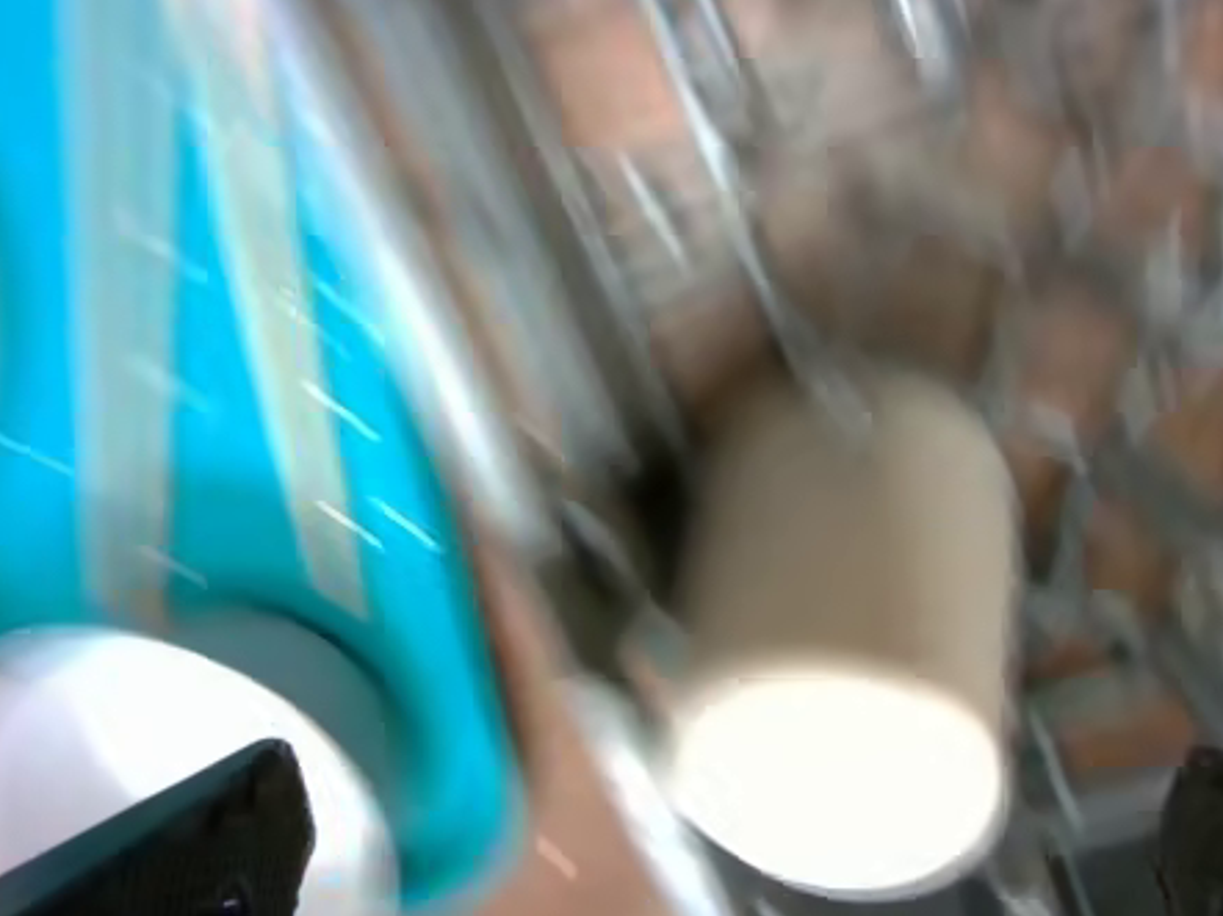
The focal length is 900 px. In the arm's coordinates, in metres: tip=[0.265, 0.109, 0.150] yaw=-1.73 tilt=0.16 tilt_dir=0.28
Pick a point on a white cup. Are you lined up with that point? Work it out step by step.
White cup: pixel (853, 660)
Where the gripper would land: (763, 520)
Offset right in the picture ≈ 0.016 m
Offset up in the picture ≈ -0.009 m
Picture right, in the arm's axes = (cos(yaw), sin(yaw)) = (cos(-1.73), sin(-1.73)) = (-0.159, -0.987)
Picture up, in the arm's axes = (-sin(yaw), cos(yaw)) = (0.987, -0.159)
Move = offset right × picture right + offset up × picture up = 0.016 × (-0.159, -0.987) + (-0.009) × (0.987, -0.159) = (-0.011, -0.014) m
Goal = tip + move = (0.265, 0.109) + (-0.011, -0.014) = (0.254, 0.095) m
Length of the move = √((-0.011)² + (-0.014)²) = 0.018 m
Lined up (within 0.02 m)? 0.018 < 0.02, so yes
